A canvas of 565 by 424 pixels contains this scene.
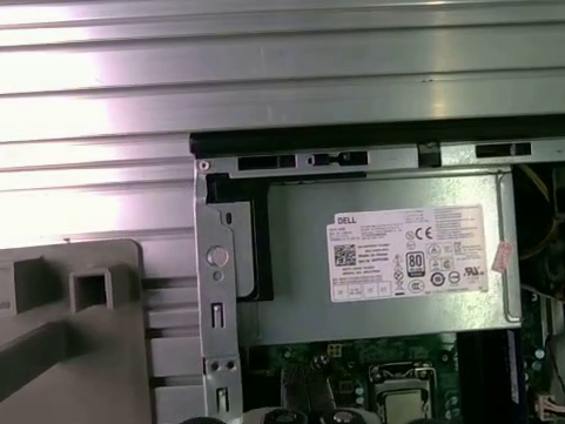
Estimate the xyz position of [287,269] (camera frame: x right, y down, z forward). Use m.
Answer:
(0.002, 0.027, 0.223)

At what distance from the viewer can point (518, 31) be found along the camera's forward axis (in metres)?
0.391

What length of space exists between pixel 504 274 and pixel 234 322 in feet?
0.434

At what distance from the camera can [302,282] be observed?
224 mm

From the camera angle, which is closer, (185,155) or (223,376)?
(223,376)

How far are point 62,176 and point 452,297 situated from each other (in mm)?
309

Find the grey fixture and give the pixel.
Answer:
(19,328)

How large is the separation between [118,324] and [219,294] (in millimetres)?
197

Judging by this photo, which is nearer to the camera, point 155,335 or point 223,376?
point 223,376

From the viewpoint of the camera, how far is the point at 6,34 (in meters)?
0.376

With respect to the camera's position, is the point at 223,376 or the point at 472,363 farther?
the point at 472,363

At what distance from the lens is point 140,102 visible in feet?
1.240

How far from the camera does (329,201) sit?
22.5cm

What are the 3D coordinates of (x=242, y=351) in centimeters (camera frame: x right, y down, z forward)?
(-1.9, 6.6, 21.9)

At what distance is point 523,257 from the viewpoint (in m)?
0.329

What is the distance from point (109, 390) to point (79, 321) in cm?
6.0

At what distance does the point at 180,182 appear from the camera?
0.378 meters

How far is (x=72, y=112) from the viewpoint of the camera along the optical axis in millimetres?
376
